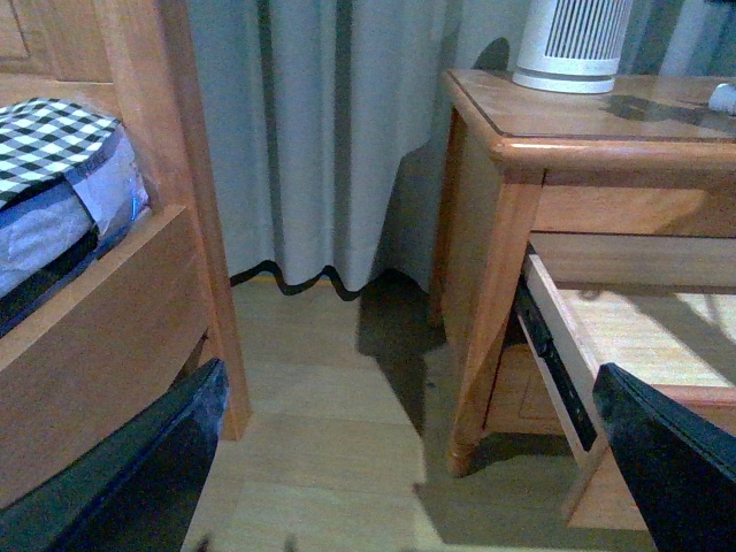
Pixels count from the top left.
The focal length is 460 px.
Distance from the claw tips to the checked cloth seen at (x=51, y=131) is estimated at 42.2 centimetres.
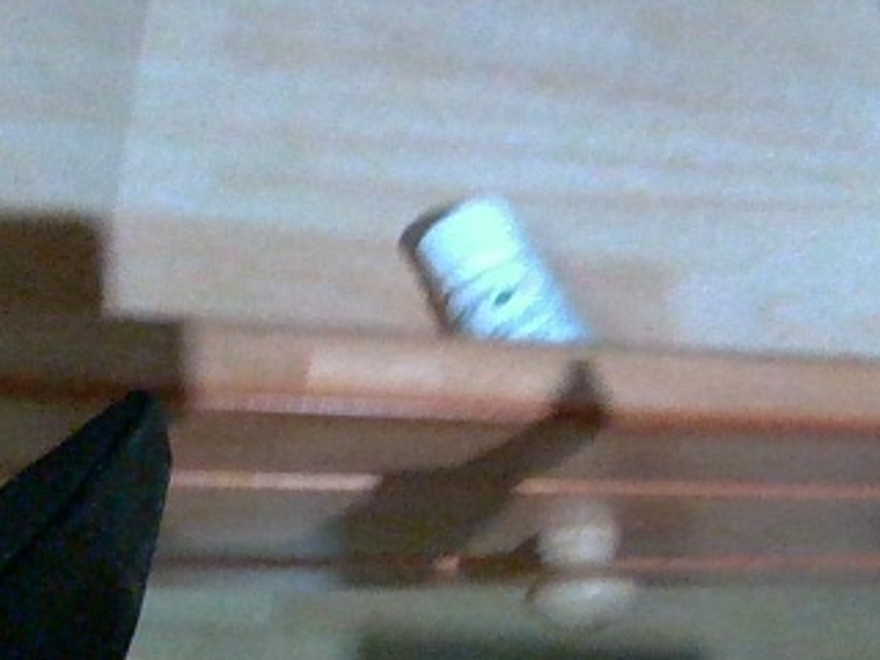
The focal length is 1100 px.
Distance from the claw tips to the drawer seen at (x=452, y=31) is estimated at 30.9 centimetres.
